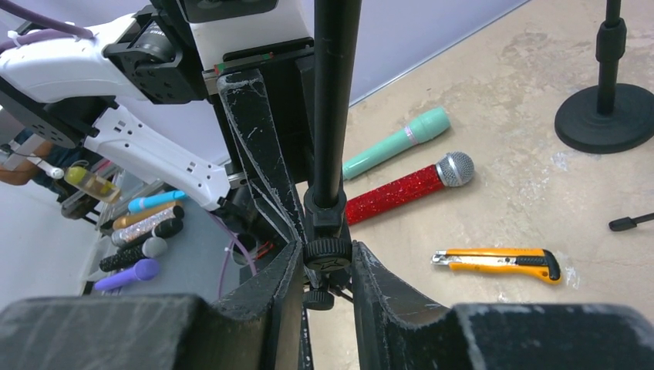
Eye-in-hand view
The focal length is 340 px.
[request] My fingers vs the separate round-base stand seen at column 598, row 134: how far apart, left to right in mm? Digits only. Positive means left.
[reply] -340
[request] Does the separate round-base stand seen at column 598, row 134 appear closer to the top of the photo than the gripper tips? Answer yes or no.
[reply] Yes
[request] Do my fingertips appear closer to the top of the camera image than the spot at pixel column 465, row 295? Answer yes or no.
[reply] Yes
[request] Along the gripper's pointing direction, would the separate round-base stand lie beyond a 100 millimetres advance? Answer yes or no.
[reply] Yes
